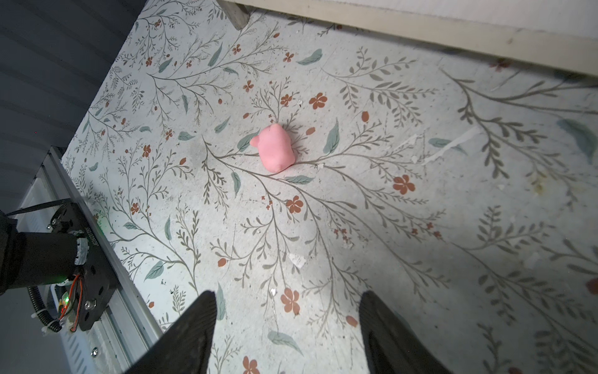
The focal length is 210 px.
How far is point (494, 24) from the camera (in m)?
0.097
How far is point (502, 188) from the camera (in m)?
0.132
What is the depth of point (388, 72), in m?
0.180
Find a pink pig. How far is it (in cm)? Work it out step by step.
Pixel: (272, 141)
Edge pixels: (263, 129), (287, 167)
Apparent span = sqrt((287 - 263)^2 + (167 - 129)^2) = 45 px
True span ≈ 3.9 cm
Distance = focal length * true span / apparent span = 210 * 3.9 / 45 = 18.2 cm
